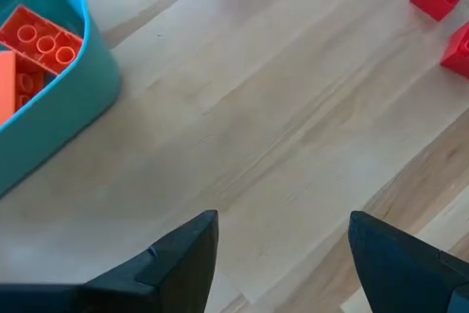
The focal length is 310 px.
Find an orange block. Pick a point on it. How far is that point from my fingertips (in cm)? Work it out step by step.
Where the fingertips would meet: pixel (289, 226), depth ~ 11.0 cm
Orange block: pixel (42, 41), depth ~ 22.1 cm
Forward = object depth - fingertip depth = 22.1 - 11.0 = 11.1 cm
Right of the fingertips ~ -17.0 cm
Down from the fingertips ~ -11.5 cm
Total distance = sqrt(forward**2 + right**2 + down**2) = sqrt(11.1**2 + (-17.0)**2 + (-11.5)**2) = 23.3 cm
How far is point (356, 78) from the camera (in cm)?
25.2
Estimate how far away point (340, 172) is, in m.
0.24
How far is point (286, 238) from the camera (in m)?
0.24
